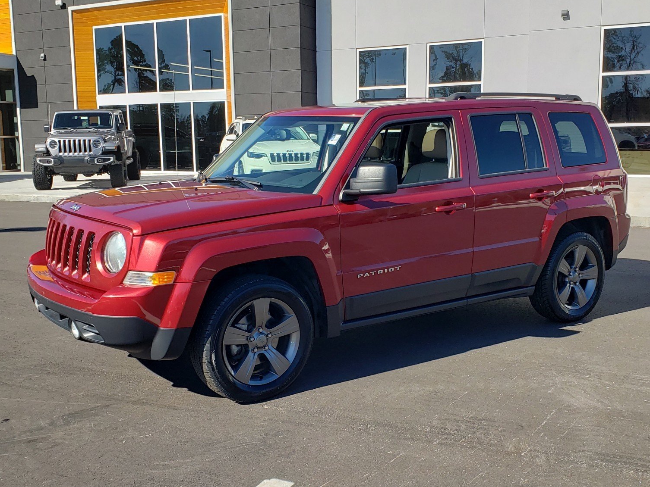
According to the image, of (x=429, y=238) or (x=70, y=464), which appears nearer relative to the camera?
(x=70, y=464)

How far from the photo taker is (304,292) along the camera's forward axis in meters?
4.74

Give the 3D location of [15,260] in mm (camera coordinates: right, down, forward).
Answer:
(-3930, 217, 9181)

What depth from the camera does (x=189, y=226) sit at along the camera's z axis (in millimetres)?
4177

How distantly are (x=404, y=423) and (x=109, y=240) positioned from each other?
201 cm

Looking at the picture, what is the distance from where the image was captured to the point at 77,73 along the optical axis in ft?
89.5

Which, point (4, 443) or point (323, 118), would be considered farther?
point (323, 118)

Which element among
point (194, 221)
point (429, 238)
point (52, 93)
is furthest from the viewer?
point (52, 93)

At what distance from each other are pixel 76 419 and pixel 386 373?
204cm

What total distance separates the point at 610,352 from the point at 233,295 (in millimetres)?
2983

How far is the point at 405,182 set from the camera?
17.1 feet

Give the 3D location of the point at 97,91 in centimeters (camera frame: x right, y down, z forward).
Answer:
(-858, -574, 2733)

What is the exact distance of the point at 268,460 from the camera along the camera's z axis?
366 centimetres

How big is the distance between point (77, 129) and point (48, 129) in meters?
0.74

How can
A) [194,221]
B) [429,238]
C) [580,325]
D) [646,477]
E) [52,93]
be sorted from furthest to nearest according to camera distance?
[52,93] → [580,325] → [429,238] → [194,221] → [646,477]

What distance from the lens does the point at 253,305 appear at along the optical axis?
437 centimetres

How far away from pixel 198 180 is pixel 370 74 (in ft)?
60.6

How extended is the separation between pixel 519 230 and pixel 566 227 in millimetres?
705

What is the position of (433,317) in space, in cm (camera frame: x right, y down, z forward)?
(97, 67, 655)

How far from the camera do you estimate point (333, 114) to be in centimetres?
524

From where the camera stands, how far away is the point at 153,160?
2657cm

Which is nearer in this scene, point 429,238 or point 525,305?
point 429,238

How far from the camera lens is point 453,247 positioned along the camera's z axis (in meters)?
5.27
